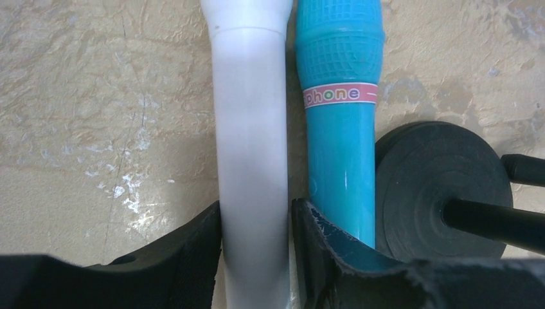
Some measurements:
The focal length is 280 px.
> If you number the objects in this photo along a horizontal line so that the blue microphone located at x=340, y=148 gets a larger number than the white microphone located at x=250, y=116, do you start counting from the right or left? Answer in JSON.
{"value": "left"}
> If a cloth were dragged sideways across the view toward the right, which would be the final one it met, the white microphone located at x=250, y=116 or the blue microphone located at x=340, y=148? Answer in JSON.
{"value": "the blue microphone"}
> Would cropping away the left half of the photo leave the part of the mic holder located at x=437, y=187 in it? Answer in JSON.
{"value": "yes"}
